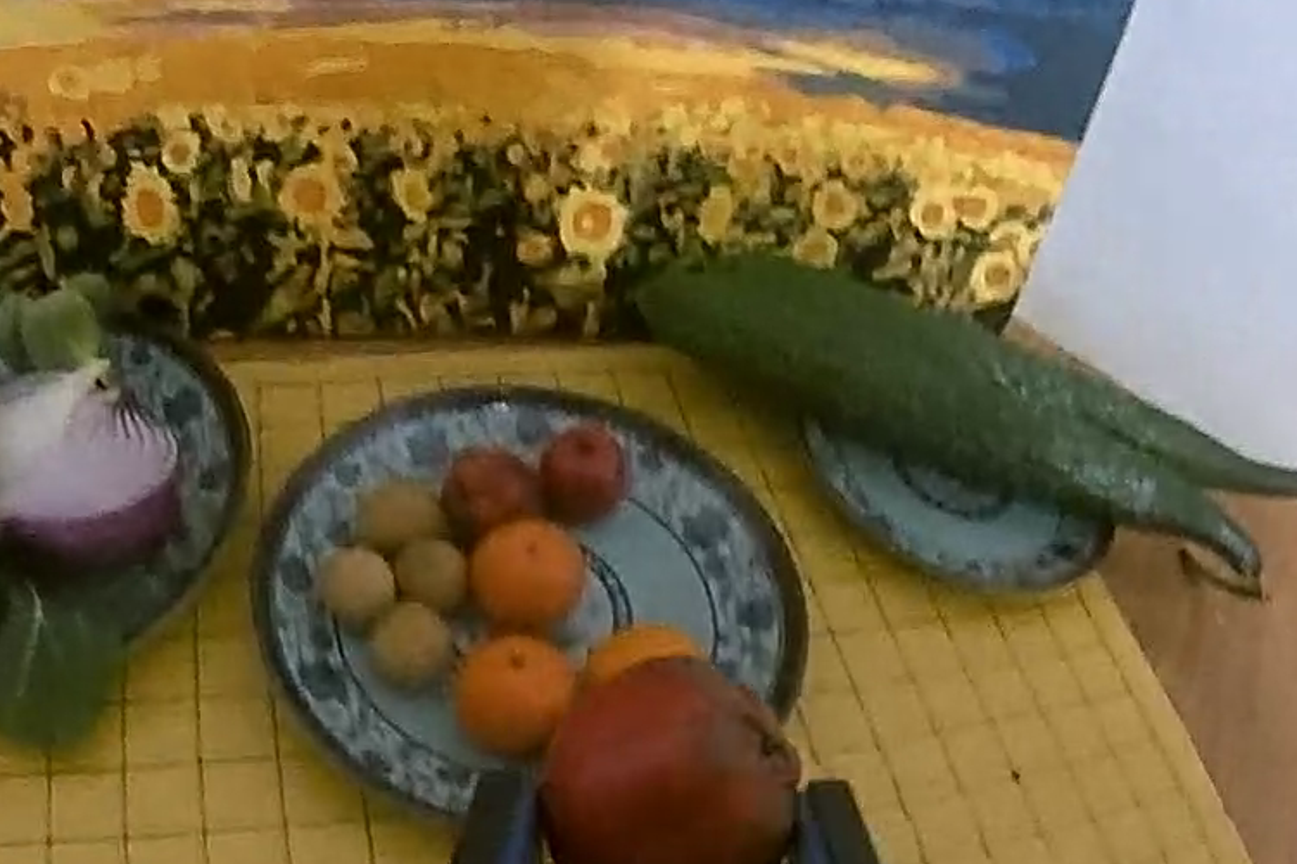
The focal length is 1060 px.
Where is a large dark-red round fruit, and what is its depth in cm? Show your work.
Position in the image: (674, 771)
Edge pixels: (541, 791), (795, 791)
Size in the image = 795 - 541 = 254 px
True size ~ 2.8 cm
Depth = focal length * true size / size in the image = 1060 * 2.8 / 254 = 11.7 cm
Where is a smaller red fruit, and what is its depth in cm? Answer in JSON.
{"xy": [588, 467], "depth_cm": 35.3}
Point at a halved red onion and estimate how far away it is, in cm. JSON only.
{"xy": [78, 474], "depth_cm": 27.6}
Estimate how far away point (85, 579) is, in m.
0.282
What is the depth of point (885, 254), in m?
0.452
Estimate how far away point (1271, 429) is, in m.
0.487
